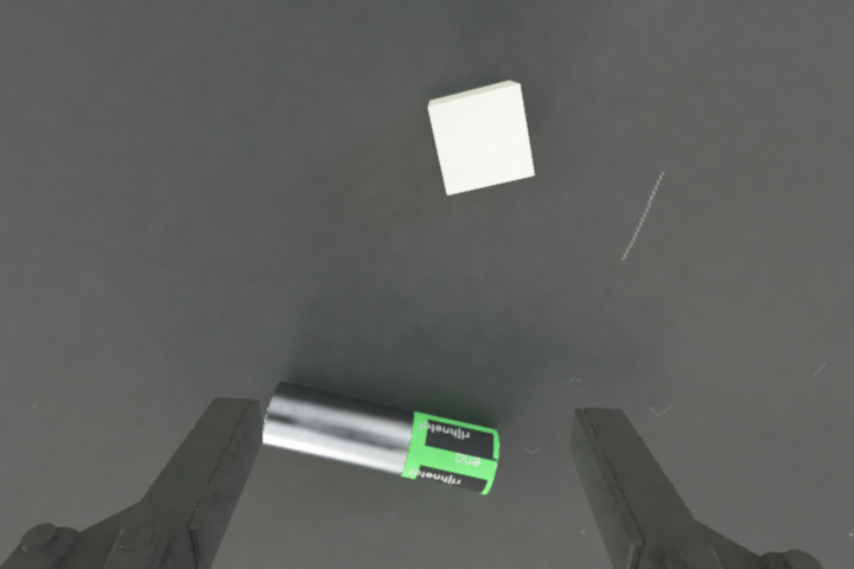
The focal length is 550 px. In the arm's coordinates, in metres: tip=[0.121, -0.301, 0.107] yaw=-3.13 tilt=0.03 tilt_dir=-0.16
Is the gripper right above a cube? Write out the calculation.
Cube: at (482, 136)
Going straight down, the gripper lands at: (420, 345)
Gap right in the picture ≈ 0.013 m
Gap up in the picture ≈ 0.061 m
Picture right, in the arm's axes = (cos(yaw), sin(yaw)) = (cos(-3.13), sin(-3.13)) = (-1.000, -0.012)
Picture up, in the arm's axes = (-sin(yaw), cos(yaw)) = (0.012, -1.000)
Move = gap right * picture right + gap up * picture up = 0.013 * (-1.000, -0.012) + 0.061 * (0.012, -1.000) = (-0.012, -0.061) m
Goal = tip + move = (0.121, -0.301) + (-0.012, -0.061) = (0.109, -0.362) m
Length of the move = sqrt((-0.012)^2 + (-0.061)^2) = 0.062 m
Lined up (within 0.02 m)? 0.062 >= 0.02, so no
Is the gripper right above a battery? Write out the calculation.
Battery: at (381, 438)
Going straight down, the gripper lands at: (420, 345)
Gap right in the picture ≈ -0.009 m
Gap up in the picture ≈ -0.021 m
Picture right, in the arm's axes = (cos(yaw), sin(yaw)) = (cos(-3.13), sin(-3.13)) = (-1.000, -0.012)
Picture up, in the arm's axes = (-sin(yaw), cos(yaw)) = (0.012, -1.000)
Move = gap right * picture right + gap up * picture up = -0.009 * (-1.000, -0.012) + (-0.021) * (0.012, -1.000) = (0.009, 0.021) m
Goal = tip + move = (0.121, -0.301) + (0.009, 0.021) = (0.130, -0.280) m
Length of the move = sqrt(0.009^2 + 0.021^2) = 0.023 m
Lined up (within 0.02 m)? 0.023 >= 0.02, so no
